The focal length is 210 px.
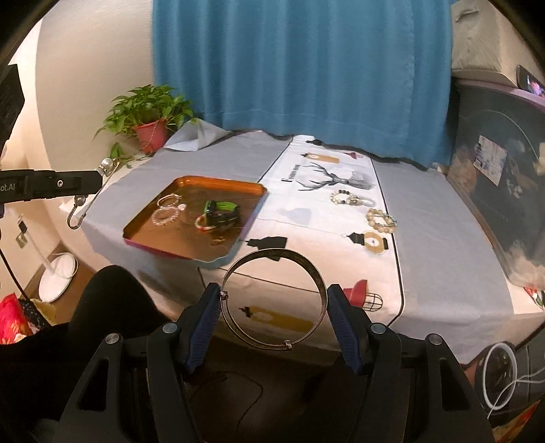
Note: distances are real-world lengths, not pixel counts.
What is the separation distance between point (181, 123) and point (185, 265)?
0.595 meters

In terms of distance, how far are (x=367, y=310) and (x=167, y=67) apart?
1.183 metres

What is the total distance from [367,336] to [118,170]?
93.5 centimetres

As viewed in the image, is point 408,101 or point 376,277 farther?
point 408,101

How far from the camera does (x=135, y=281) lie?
359 mm

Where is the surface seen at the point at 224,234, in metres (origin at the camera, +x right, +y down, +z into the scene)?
(-0.087, 0.008, 0.369)

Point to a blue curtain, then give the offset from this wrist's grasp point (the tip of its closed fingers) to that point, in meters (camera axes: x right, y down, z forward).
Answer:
(299, 68), offset (0.099, -0.649, 0.485)

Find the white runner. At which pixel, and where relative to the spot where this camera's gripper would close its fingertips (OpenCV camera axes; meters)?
(307, 218), offset (0.065, -0.060, 0.280)

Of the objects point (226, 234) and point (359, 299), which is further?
point (226, 234)

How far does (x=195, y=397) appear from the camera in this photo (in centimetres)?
51.2

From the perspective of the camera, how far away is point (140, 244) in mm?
324

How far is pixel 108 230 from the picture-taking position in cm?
38.3

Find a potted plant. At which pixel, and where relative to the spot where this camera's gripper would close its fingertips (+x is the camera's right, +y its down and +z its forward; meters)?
(149, 115), offset (-0.493, -0.494, 0.508)

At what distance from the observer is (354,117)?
641 millimetres

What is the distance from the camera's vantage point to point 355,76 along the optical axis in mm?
540

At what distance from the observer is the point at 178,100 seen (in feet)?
1.984

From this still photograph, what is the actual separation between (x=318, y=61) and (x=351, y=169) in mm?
448

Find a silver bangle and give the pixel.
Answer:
(272, 300)

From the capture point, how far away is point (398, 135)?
0.594 metres

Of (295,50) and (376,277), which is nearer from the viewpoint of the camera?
(376,277)

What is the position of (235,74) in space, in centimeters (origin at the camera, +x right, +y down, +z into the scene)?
(-14.8, -62.0, 65.4)
